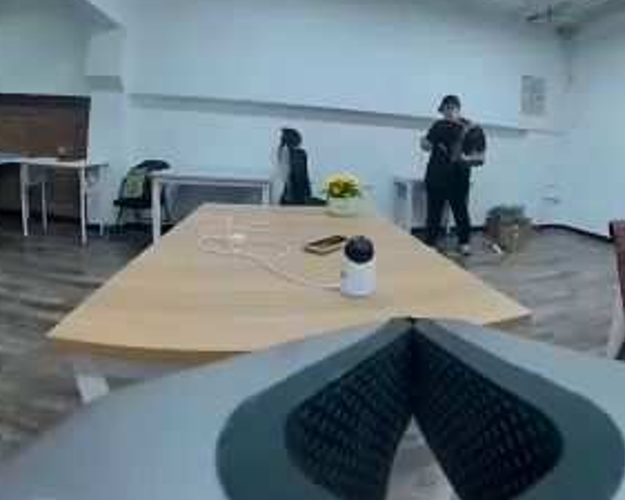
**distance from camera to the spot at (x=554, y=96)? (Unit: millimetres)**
3504

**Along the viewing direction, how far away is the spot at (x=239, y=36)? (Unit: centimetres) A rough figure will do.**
311

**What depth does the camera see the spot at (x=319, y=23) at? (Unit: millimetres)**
3109

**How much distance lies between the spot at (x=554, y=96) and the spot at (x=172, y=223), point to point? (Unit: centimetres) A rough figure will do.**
517

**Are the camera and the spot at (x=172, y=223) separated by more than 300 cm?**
yes

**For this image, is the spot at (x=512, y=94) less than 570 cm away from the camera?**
yes

